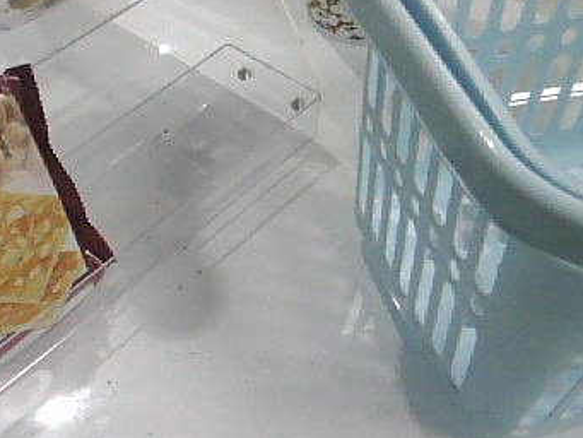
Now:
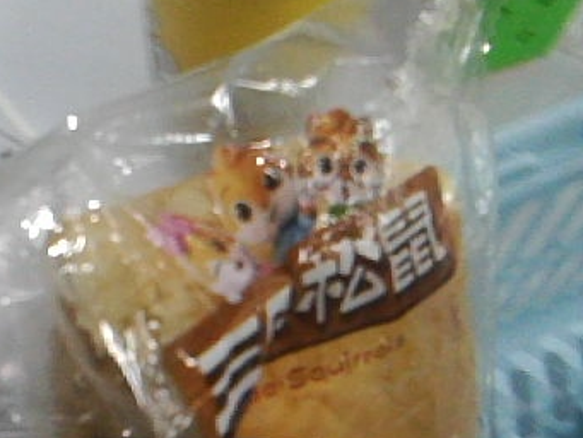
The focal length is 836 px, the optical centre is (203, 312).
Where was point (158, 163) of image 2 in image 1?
out of view
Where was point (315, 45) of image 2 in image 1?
out of view
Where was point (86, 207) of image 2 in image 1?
out of view
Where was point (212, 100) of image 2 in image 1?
out of view
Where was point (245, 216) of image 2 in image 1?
out of view
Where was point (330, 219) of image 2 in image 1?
out of view
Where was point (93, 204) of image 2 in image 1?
out of view
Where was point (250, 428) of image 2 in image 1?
out of view
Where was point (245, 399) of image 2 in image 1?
out of view
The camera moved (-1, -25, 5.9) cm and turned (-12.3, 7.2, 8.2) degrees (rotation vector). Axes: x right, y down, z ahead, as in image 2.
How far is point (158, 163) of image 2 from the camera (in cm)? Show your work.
In image 1: out of view, so can't triangulate
Estimated depth ≈ 13.9 cm
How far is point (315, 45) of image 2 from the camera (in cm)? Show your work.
In image 1: out of view, so can't triangulate
Estimated depth ≈ 16.0 cm
